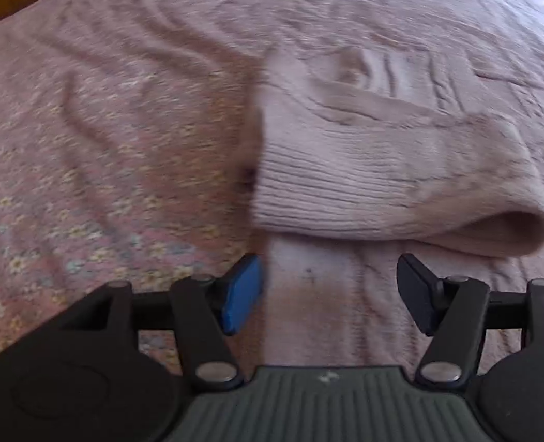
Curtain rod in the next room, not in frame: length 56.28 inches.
how far away is the spot at pixel <391, 180> from the camera in this shot
203 millimetres.

What distance is pixel <436, 296> from the camera at?
99 millimetres.

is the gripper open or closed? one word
Open

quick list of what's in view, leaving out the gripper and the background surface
a folded, ribbed pale pink cloth or garment

How far back from the lens is pixel <440, 83>?
314 millimetres.

Could you work out the distance between pixel <65, 290> and the spot at pixel <391, 180>?
181 millimetres.

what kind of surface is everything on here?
pinkish fabric with a small floral pattern

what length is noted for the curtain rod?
The curtain rod's length is noted as 56.28 inches.

